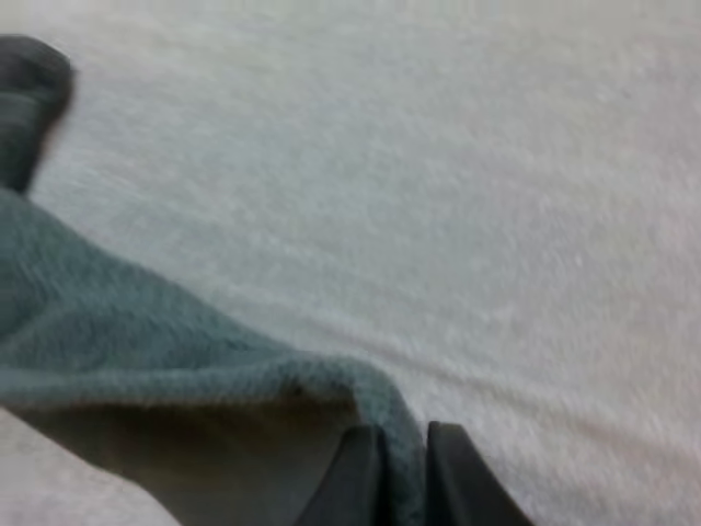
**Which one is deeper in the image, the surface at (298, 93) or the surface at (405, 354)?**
Between the surface at (405, 354) and the surface at (298, 93), the object deeper in the scene is the surface at (298, 93).

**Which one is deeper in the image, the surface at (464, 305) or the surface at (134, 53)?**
Between the surface at (134, 53) and the surface at (464, 305), the object deeper in the scene is the surface at (134, 53).

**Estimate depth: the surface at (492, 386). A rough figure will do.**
By my estimate, the surface at (492, 386) is 43 cm from the camera.

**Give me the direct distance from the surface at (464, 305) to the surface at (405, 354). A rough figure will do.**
In the real scene, the surface at (464, 305) and the surface at (405, 354) are separated by 5 cm, point to point.

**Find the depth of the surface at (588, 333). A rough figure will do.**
By my estimate, the surface at (588, 333) is 45 cm from the camera.

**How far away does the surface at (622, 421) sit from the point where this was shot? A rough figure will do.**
Relative to the camera, the surface at (622, 421) sits at a depth of 42 cm.

